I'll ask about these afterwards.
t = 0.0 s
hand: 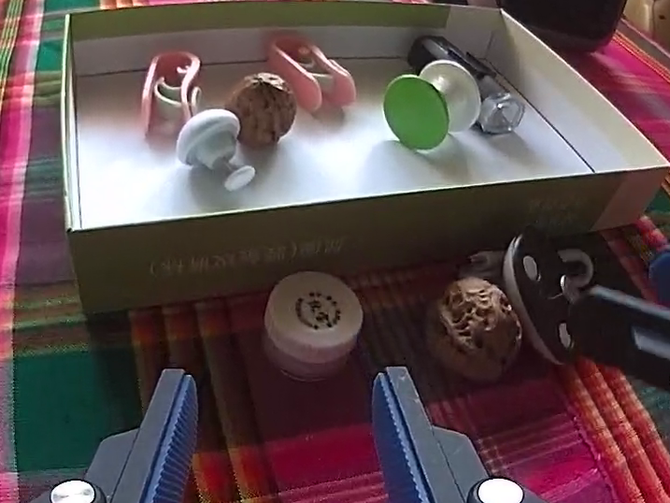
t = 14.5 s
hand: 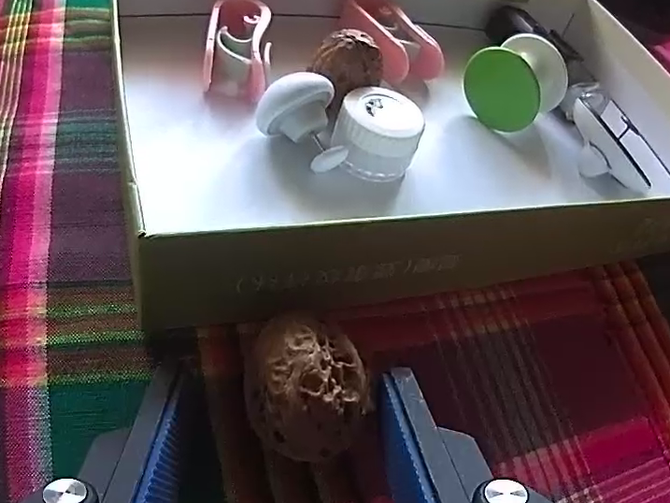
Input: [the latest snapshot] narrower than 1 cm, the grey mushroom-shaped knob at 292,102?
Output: no
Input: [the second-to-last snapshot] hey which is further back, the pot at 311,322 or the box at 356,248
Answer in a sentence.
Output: Measured from the camera, the farther of the pot at 311,322 and the box at 356,248 is the box.
